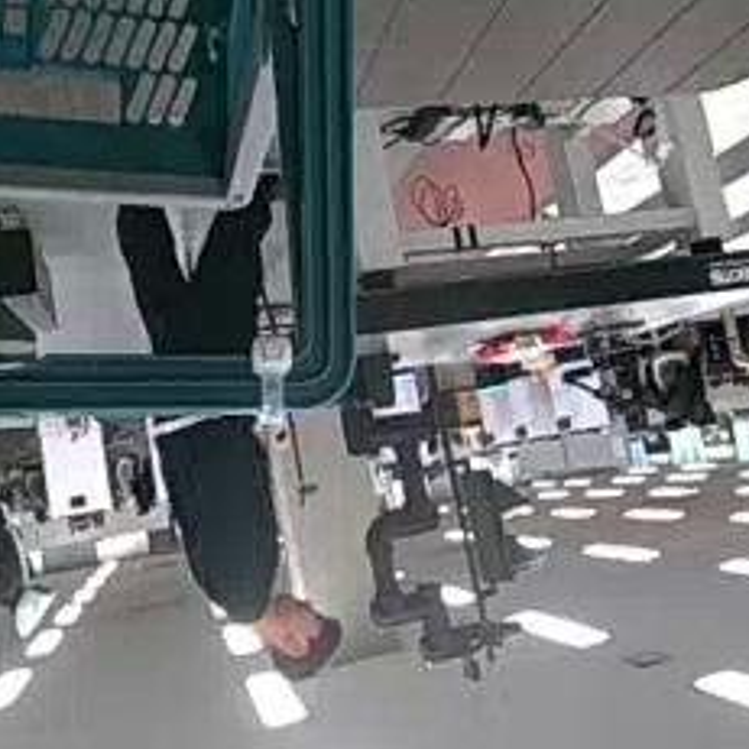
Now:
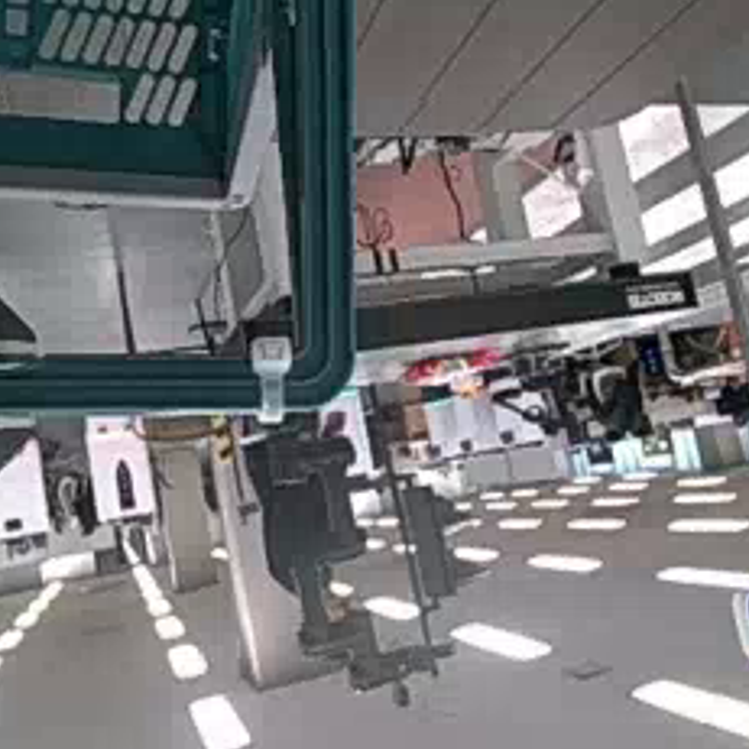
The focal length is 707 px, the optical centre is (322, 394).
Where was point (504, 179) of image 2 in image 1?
[577, 155]
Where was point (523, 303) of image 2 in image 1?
[595, 281]
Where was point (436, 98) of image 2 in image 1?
[562, 60]
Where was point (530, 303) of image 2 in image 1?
[602, 281]
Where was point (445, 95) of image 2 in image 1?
[572, 56]
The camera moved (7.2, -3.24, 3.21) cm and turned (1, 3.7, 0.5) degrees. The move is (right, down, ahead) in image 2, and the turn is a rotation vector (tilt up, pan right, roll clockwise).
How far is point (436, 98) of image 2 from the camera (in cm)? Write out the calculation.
Match in image 1: (562, 60)
Lens distortion: small
Corrected for the turn = (562, 60) rotated by (-1, -3.7, -0.5) degrees = (508, 79)
Disparity in x = 508 − 436 = 72 px
Pixels from centre = 508 − 322 = 186 px
Depth = (focal length × move right − pixels from centre × move ahead) ÷ disparity = (707 × 7.2 − 186 × 3.21) ÷ 72 = (5090.4 − 597.06) ÷ 72 = 4493.34 ÷ 72 = 62.4 cm
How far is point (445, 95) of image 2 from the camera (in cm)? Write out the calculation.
Match in image 1: (572, 56)
Lens distortion: small
Corrected for the turn = (572, 56) rotated by (-1, -3.7, -0.5) degrees = (517, 76)
Disparity in x = 517 − 445 = 72 px
Pixels from centre = 517 − 322 = 195 px
Depth = (focal length × move right − pixels from centre × move ahead) ÷ disparity = (707 × 7.2 − 195 × 3.21) ÷ 72 = (5090.4 − 625.95) ÷ 72 = 4464.45 ÷ 72 = 62.0 cm
